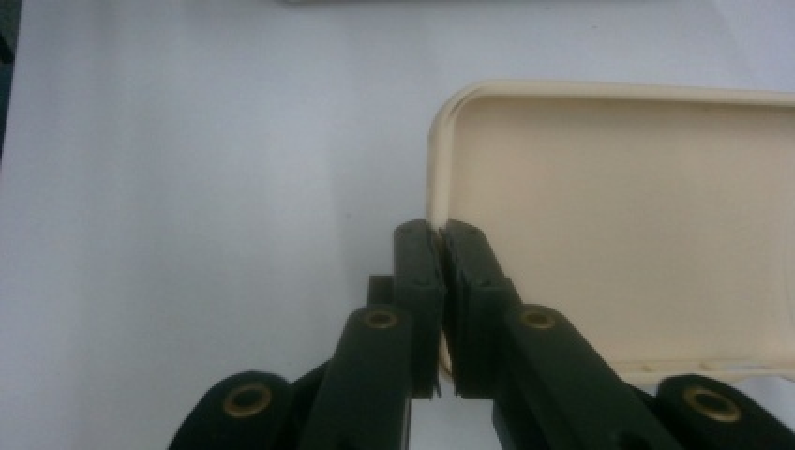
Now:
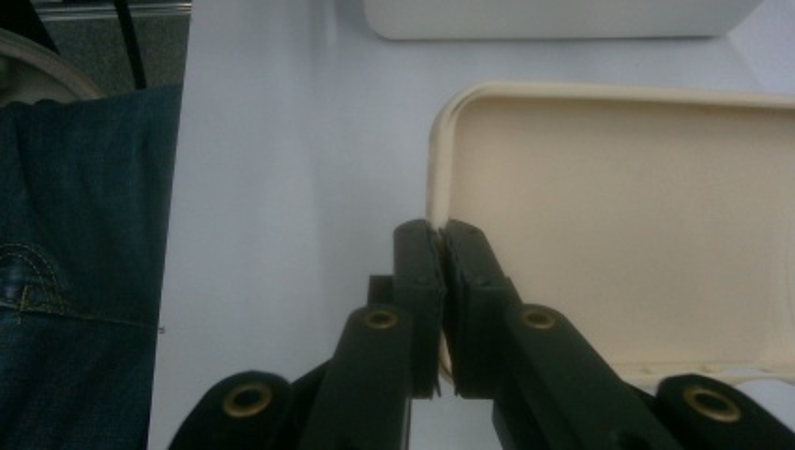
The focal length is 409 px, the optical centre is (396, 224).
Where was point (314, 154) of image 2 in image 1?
[180, 160]
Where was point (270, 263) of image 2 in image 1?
[119, 306]
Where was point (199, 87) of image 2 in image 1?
[31, 73]
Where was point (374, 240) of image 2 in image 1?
[251, 271]
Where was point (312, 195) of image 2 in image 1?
[175, 215]
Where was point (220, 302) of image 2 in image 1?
[52, 361]
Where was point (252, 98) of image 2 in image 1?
[102, 87]
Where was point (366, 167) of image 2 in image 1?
[245, 175]
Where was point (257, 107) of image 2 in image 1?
[109, 100]
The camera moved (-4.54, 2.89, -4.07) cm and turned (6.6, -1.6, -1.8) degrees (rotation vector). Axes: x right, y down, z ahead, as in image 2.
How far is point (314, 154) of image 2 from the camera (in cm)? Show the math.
Match in image 1: (180, 160)
Lens distortion: small
Corrected for the turn = (180, 160) rotated by (-6.6, 1.6, 1.8) degrees = (198, 202)
Disparity in x = 198 - 314 = -116 px
Pixels from centre = 198 - 396 = -198 px
Depth = (focal length × move right - pixels from centre × move ahead) / disparity = (409 × (-4.54) - (-198) × (-4.07)) / (-116) = (-1856.86 - 805.86) / (-116) = -2662.72 / (-116) = 23.0 cm
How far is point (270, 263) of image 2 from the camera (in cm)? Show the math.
Match in image 1: (119, 306)
Lens distortion: small
Corrected for the turn = (119, 306) rotated by (-6.6, 1.6, 1.8) degrees = (125, 346)
Disparity in x = 125 - 270 = -145 px
Pixels from centre = 125 - 396 = -271 px
Depth = (focal length × move right - pixels from centre × move ahead) / disparity = (409 × (-4.54) - (-271) × (-4.07)) / (-145) = (-1856.86 - 1102.97) / (-145) = -2959.83 / (-145) = 20.4 cm
